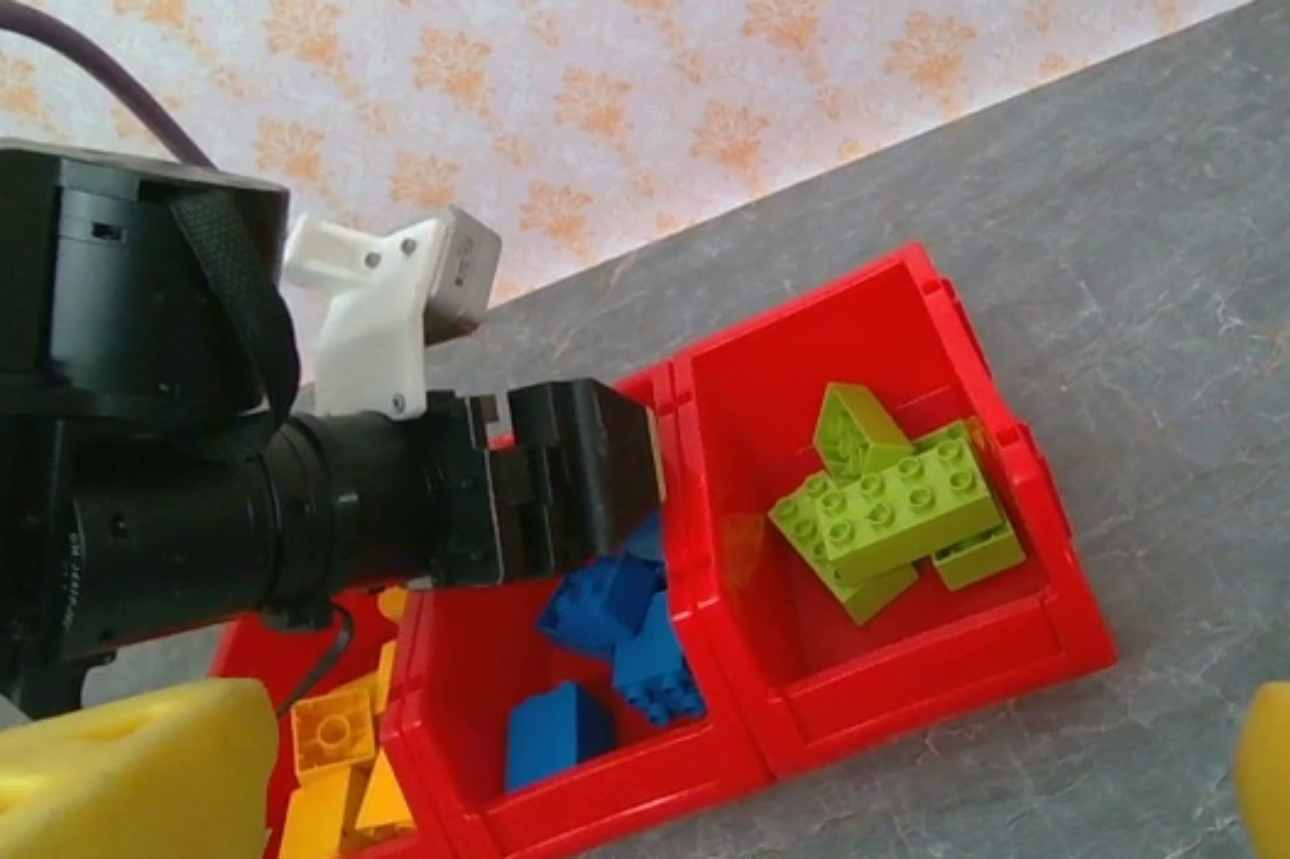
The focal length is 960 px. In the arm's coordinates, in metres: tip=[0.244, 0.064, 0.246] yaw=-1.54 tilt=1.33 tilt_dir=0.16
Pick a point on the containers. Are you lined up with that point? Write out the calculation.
Containers: pixel (943, 684)
Where the gripper would land if it went straight down: below the image
Gap right in the image ~ -0.035 m
Gap up in the image ~ 0.117 m
Image right, in the arm's axes = (cos(yaw), sin(yaw)) = (cos(-1.54), sin(-1.54)) = (0.031, -1.000)
Image up, in the arm's axes = (-sin(yaw), cos(yaw)) = (1.000, 0.031)
Move = gap right * image right + gap up * image up = -0.035 * (0.031, -1.000) + 0.117 * (1.000, 0.031) = (0.116, 0.039) m
New position = tip + move = (0.244, 0.064) + (0.116, 0.039) = (0.360, 0.103) m
Distance to move = sqrt(0.116**2 + 0.039**2) = 0.122 m
Lined up (within 0.02 m)? 0.122 >= 0.02, so no
